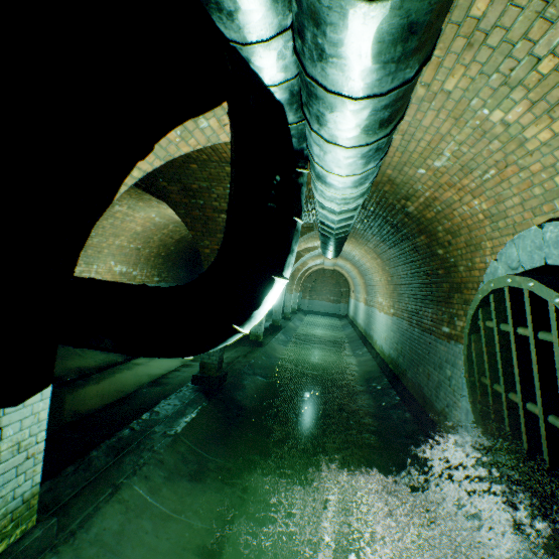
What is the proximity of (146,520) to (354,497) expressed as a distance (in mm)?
2866

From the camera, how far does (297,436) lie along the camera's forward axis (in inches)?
247

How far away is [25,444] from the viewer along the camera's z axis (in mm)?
2550

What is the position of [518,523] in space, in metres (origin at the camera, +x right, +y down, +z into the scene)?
(2.41, 2.46, 3.04)

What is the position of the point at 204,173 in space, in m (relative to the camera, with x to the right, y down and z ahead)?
(-1.30, -1.84, 5.83)

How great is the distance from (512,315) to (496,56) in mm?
2131

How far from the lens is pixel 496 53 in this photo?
222cm

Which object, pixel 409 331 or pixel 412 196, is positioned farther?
pixel 409 331

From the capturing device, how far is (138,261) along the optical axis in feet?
40.7

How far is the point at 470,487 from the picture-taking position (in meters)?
4.15

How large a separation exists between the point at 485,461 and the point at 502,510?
1.76 ft

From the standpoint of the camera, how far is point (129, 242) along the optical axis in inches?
447

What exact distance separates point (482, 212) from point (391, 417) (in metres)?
5.09

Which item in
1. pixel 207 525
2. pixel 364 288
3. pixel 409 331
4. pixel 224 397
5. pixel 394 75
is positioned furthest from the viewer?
pixel 364 288

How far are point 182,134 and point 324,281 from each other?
29366 millimetres

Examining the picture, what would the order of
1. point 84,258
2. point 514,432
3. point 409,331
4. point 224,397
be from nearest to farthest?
point 514,432 < point 224,397 < point 409,331 < point 84,258

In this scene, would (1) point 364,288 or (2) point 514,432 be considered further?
(1) point 364,288

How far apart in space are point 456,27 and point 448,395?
531cm

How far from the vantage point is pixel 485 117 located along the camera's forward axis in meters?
2.77

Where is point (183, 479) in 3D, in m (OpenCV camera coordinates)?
(-1.27, 2.69, 4.21)

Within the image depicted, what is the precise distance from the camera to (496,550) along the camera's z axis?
3.14 meters

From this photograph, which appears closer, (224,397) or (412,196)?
(412,196)

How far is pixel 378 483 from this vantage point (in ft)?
15.5
